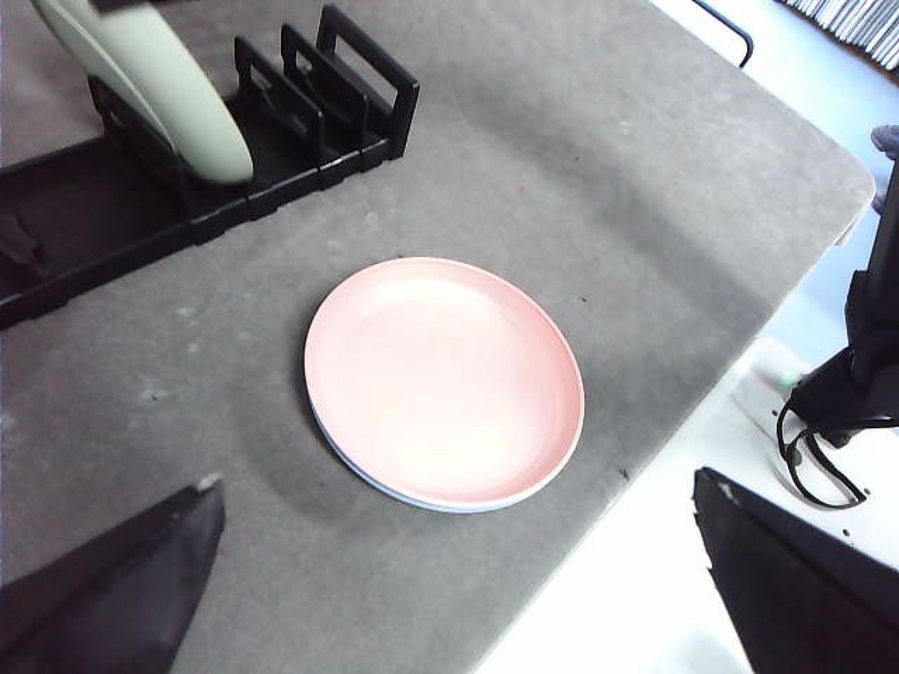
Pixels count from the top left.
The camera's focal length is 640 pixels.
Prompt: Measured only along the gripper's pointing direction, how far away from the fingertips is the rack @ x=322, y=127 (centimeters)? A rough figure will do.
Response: 41

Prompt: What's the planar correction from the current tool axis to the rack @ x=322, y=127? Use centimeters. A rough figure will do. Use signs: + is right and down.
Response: [-11, -5]

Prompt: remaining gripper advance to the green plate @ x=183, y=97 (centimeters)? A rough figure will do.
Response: 27

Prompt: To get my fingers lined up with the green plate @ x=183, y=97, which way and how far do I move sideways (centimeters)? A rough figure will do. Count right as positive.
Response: -15

